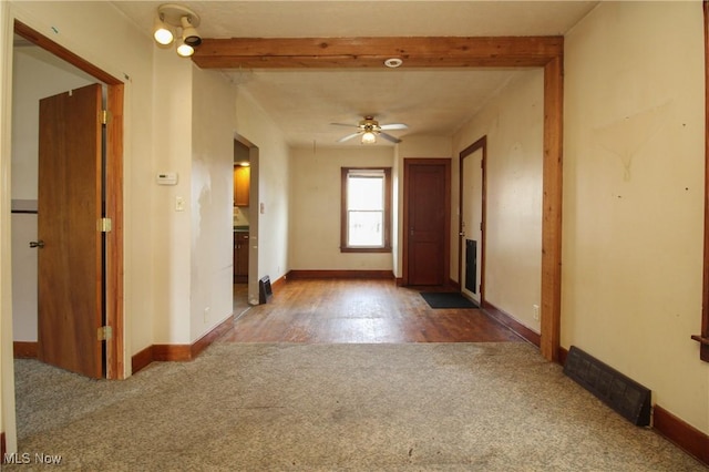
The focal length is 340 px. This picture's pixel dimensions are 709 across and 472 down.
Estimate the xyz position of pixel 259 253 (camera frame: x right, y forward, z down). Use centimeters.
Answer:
(-134, 482, 24)

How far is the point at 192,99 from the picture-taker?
278 cm

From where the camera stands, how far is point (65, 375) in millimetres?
2498

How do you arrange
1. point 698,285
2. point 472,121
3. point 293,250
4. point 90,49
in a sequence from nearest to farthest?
point 698,285 → point 90,49 → point 472,121 → point 293,250

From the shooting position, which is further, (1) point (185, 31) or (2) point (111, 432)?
(1) point (185, 31)

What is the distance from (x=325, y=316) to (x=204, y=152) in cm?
227

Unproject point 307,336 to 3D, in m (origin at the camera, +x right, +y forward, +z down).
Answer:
(-0.47, 3.39, 1.00)

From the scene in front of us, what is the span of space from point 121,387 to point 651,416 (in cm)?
326

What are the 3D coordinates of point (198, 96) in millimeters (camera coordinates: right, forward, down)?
(-1316, 2891, -1176)

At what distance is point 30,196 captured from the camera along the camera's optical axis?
2.80 metres

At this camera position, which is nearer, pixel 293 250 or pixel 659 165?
pixel 659 165

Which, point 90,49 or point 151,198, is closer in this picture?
point 90,49

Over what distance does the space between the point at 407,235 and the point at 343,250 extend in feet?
5.31

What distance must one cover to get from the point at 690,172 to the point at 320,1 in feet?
7.60

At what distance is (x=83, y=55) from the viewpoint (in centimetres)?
208

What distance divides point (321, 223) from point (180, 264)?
4.54 meters

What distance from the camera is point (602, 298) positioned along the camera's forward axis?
7.52 feet

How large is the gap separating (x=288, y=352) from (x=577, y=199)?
2600 millimetres

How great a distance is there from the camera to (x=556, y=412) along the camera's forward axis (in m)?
2.03

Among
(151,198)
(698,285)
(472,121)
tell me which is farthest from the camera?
(472,121)

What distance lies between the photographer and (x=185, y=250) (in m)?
2.77

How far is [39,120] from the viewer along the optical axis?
8.61 feet

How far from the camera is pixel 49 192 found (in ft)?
8.30
